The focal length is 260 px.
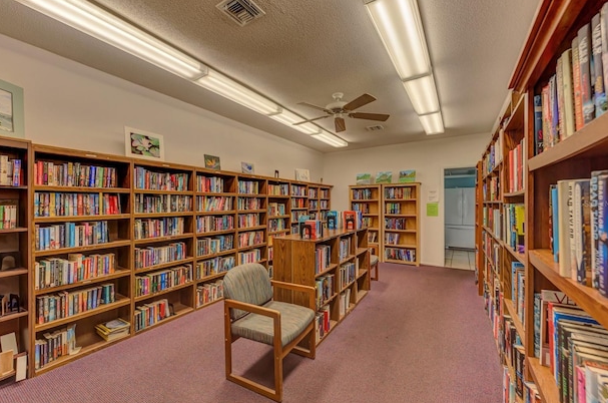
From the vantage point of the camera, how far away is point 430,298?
384 cm

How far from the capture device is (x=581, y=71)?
0.71 m

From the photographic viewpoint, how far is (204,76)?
2724 mm

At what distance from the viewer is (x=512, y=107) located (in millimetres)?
1606

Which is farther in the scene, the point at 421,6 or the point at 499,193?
the point at 499,193

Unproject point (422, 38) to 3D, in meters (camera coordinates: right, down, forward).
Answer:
(0.95, -1.31, 2.11)

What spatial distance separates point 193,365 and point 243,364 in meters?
0.44

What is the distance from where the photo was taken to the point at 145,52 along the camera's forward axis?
226cm

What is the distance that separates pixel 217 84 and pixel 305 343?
115 inches

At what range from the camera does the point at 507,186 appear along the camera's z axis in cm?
182

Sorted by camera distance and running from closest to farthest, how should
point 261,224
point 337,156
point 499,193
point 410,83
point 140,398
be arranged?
point 140,398, point 499,193, point 410,83, point 261,224, point 337,156

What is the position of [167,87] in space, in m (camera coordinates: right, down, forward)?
(-1.69, -1.41, 3.18)

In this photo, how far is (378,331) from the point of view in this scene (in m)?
2.86

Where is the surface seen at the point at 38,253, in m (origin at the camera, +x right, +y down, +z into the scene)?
(-2.23, 0.43, 2.12)

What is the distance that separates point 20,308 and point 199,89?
2754mm

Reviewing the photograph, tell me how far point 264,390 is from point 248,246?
8.57 ft

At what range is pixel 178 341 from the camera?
2.65 meters

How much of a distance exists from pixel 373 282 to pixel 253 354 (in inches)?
108

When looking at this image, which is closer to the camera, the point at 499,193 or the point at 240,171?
the point at 499,193

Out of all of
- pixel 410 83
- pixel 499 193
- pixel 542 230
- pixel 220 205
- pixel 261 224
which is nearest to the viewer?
pixel 542 230

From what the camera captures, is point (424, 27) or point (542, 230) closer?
point (542, 230)

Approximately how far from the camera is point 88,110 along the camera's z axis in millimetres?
2732

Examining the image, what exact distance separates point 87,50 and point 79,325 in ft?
8.79
